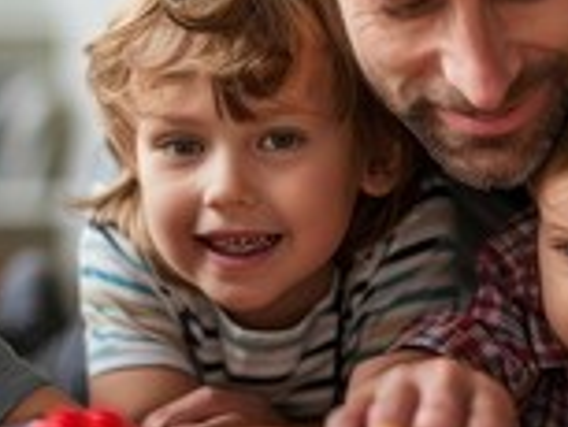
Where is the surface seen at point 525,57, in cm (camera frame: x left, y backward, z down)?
(-15, -164, -10)

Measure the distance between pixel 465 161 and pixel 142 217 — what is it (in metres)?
0.25

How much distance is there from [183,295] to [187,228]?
88 mm

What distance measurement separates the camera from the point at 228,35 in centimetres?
175

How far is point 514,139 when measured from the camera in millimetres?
1673

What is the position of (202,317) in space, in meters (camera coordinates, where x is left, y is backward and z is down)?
(0.06, -1.87, 0.07)

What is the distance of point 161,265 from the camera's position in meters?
1.85

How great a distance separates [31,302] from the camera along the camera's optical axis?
2.88 m

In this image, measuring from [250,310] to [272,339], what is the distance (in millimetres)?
32

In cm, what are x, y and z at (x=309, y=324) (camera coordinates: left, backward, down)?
(-2, -187, 8)

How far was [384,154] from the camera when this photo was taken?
182 centimetres

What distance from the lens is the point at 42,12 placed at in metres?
5.46

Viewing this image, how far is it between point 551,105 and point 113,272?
359 mm

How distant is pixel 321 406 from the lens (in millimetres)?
1895

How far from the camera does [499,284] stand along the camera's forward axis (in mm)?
1800

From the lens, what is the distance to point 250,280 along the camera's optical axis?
1.79 m

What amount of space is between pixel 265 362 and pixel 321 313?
5cm

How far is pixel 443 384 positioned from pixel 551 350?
0.28 m
